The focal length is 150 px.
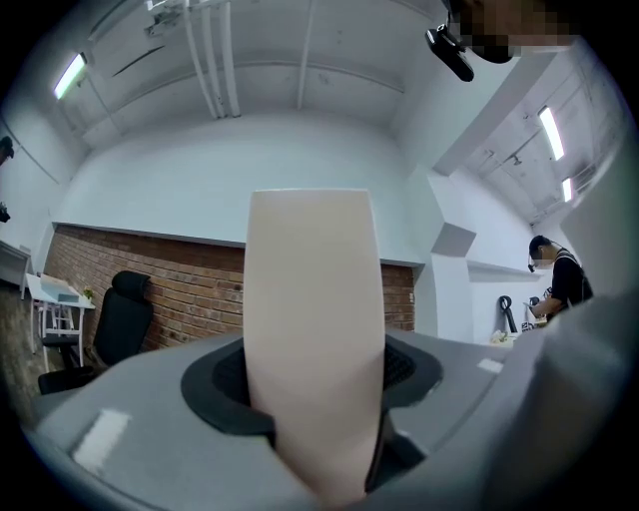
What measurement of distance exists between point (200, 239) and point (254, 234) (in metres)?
0.898

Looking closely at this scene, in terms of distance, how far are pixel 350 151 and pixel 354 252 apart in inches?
55.51

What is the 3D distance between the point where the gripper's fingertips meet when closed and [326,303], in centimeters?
4.2

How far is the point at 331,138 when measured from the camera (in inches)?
46.15

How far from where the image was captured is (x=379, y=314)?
3.06 inches

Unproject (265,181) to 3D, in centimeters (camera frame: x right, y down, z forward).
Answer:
(-34.6, -46.8, 88.7)

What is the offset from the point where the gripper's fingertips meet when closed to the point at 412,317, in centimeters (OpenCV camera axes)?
(63.4, 38.8, 77.3)

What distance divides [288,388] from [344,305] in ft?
0.187

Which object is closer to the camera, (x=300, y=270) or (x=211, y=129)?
(x=300, y=270)

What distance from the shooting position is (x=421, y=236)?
0.918 meters

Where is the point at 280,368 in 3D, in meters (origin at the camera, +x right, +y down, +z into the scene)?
(-0.021, 0.062, 0.068)

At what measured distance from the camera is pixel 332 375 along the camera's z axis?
0.068 metres

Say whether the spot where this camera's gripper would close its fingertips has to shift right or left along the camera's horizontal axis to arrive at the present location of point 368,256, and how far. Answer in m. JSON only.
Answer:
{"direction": "right", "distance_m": 0.019}

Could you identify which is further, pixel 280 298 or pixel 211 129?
pixel 211 129

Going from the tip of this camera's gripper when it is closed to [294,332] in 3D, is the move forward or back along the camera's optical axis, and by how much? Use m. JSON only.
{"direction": "back", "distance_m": 0.036}

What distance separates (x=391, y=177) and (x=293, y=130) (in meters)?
0.977

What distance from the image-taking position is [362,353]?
7.2 centimetres

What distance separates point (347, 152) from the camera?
44.43 inches

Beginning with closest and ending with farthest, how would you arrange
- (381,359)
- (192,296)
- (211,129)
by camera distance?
(381,359) < (192,296) < (211,129)

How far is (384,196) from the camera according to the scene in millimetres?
1019

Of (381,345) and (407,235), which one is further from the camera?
(407,235)

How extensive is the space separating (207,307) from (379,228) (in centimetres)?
114.2

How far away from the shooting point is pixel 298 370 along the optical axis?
6.8 cm

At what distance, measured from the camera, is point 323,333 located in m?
0.074

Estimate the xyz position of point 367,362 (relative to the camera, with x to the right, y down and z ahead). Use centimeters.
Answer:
(2.7, 6.1, 7.1)

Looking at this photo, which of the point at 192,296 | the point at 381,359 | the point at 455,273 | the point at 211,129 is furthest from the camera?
the point at 211,129
